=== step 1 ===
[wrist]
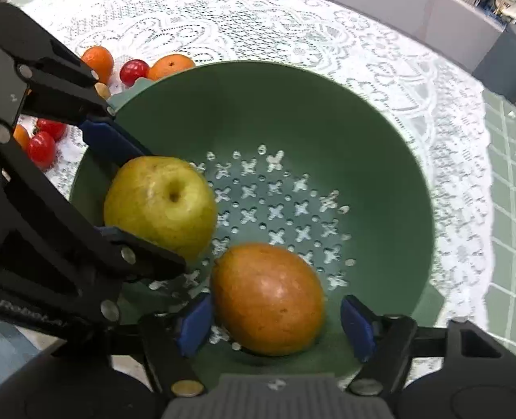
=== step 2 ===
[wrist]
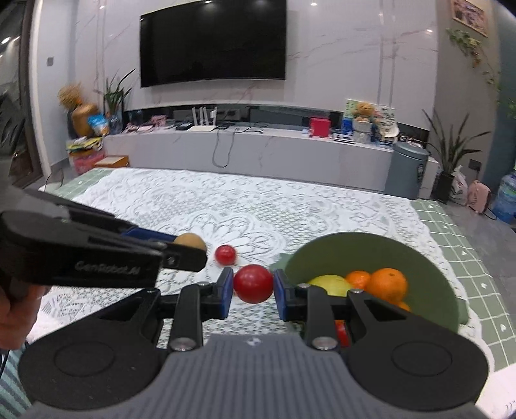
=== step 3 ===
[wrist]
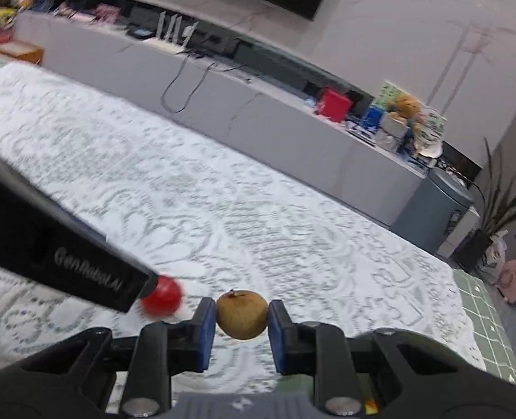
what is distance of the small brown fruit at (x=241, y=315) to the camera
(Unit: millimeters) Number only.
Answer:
147
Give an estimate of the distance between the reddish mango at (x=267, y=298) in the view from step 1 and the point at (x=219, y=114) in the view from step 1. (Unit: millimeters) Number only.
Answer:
140
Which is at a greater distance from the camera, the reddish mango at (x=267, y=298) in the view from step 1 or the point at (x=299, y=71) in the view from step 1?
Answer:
point at (x=299, y=71) in the view from step 1
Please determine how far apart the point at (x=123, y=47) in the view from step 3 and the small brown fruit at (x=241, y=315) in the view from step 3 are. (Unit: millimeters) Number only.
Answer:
1682
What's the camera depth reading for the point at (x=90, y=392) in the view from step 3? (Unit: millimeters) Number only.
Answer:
60
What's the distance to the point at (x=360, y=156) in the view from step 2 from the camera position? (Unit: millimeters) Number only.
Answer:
1493
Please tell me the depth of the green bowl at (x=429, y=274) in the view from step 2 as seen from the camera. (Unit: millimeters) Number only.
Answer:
230
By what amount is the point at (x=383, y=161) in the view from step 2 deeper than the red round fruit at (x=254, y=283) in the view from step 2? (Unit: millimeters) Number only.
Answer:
1316
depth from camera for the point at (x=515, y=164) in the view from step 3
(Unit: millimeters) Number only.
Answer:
1571
